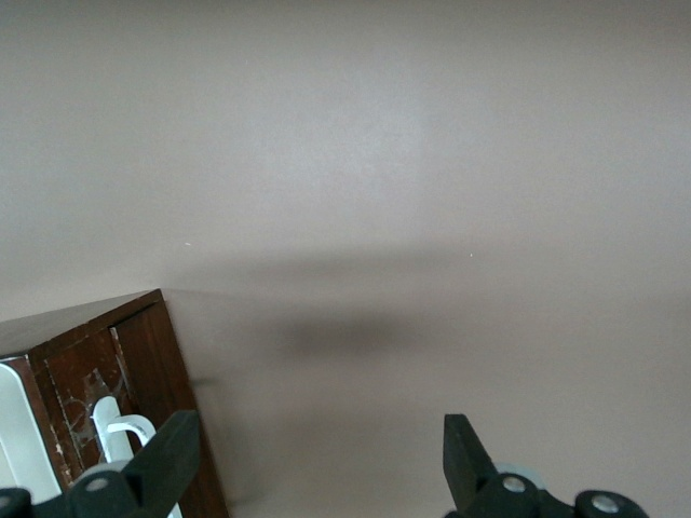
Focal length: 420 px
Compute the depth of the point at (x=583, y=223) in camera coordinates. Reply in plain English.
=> The camera is 48.2 centimeters from the point at (x=583, y=223).
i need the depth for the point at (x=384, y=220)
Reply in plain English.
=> It's about 48.1 centimeters away.
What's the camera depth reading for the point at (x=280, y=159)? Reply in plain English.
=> Estimated at 46.8 centimeters.
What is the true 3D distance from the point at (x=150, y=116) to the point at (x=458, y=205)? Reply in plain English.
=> Roughly 35.8 centimeters.
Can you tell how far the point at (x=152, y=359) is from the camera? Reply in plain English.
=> Around 44.3 centimeters.
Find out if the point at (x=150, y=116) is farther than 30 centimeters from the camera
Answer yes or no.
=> yes
